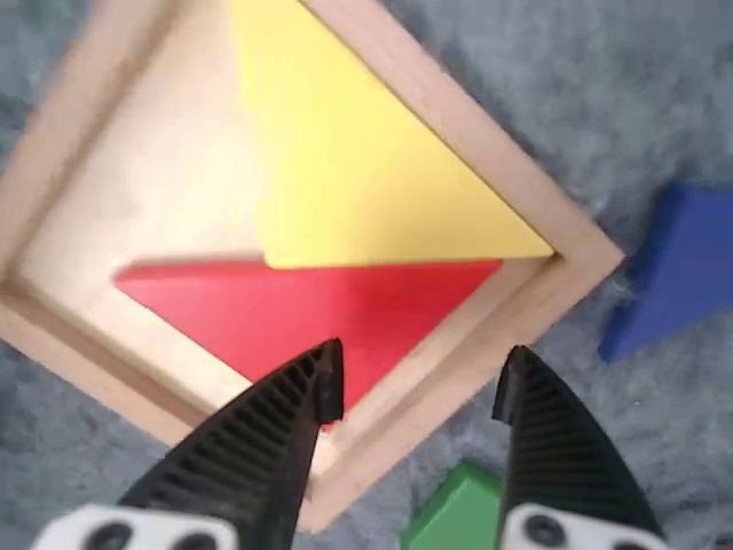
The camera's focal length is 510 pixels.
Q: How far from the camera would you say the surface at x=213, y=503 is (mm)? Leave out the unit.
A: 75
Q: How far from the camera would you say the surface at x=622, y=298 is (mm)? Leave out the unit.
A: 132
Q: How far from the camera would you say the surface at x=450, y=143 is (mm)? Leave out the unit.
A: 111
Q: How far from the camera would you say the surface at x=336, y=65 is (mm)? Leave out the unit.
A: 105
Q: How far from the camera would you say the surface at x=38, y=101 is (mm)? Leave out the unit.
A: 117
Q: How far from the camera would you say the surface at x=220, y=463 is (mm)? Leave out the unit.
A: 82
